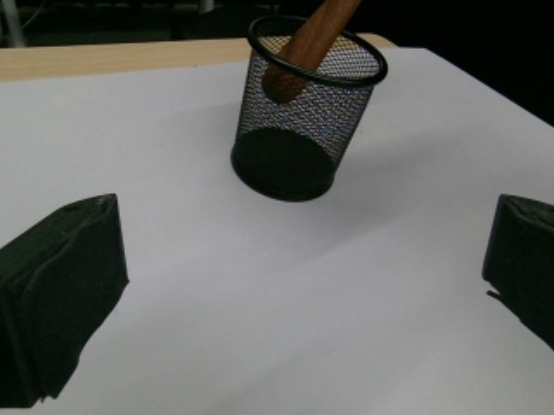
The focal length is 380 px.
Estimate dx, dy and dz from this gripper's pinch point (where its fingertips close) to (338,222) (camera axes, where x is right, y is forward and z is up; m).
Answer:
(0.033, 0.155, -0.004)

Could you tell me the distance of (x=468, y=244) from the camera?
11.16 inches

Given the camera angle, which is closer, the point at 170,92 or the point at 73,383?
the point at 73,383

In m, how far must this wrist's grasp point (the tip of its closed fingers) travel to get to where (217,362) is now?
0.103

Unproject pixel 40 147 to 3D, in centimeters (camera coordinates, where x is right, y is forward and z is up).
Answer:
(-15.8, 24.9, 4.0)

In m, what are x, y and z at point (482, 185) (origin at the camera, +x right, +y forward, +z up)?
(0.191, 0.345, 0.020)

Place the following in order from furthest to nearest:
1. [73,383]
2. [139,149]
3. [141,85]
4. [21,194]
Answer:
[141,85]
[139,149]
[21,194]
[73,383]

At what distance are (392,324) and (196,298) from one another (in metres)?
0.113

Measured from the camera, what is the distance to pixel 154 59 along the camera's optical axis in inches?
15.36

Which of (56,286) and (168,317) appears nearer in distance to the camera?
(56,286)

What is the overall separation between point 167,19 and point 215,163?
2.137 metres

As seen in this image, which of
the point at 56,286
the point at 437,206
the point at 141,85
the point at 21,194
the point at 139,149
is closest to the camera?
the point at 56,286

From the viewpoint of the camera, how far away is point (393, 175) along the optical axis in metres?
0.324

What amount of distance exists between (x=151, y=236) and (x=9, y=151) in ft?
0.376

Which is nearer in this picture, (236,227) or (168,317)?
(168,317)

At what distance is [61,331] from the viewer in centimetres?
6.4

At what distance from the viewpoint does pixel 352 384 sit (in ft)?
0.611

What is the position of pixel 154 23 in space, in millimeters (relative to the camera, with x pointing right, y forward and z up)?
(-655, 2002, 991)

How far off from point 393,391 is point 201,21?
101.4 centimetres

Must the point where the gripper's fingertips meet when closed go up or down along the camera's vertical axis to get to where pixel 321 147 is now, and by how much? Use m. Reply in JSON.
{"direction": "up", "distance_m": 0.045}

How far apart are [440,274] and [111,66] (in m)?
0.344

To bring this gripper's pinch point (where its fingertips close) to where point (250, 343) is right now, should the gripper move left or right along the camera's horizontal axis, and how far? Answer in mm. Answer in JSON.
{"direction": "left", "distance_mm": 25}

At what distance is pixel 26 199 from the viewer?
0.218 m

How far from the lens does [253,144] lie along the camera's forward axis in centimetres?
25.4

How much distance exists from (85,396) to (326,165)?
189 millimetres

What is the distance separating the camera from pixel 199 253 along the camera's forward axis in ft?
0.722

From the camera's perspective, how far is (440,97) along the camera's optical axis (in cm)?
46.6
